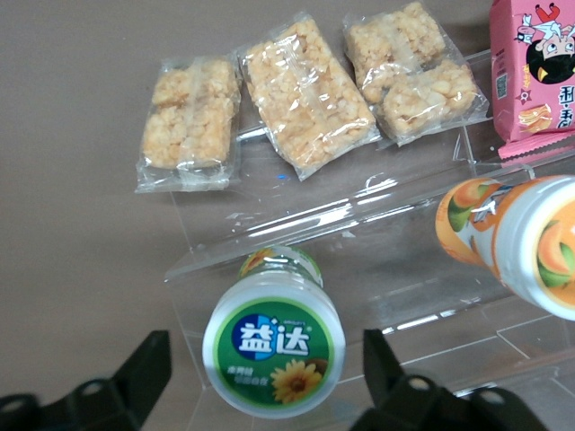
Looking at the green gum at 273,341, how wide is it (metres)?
0.06 metres
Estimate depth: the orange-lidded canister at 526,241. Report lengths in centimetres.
13 centimetres
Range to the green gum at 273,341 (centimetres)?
13 centimetres
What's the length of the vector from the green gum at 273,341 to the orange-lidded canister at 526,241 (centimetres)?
10 centimetres
